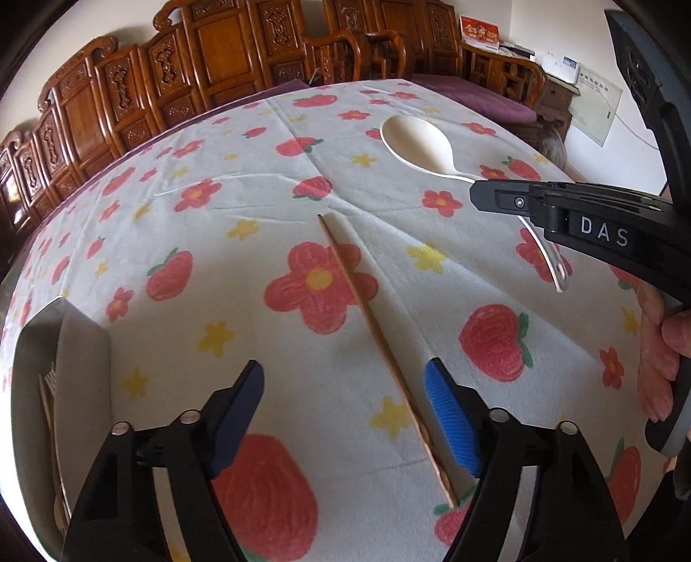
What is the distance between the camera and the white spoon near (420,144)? 17.2 centimetres.
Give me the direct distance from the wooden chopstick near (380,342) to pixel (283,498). 10.0 centimetres.
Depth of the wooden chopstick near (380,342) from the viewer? 14.3 centimetres.
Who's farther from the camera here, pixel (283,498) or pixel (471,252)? Pixel (471,252).
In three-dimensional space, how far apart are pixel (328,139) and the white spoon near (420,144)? 14.5 centimetres.
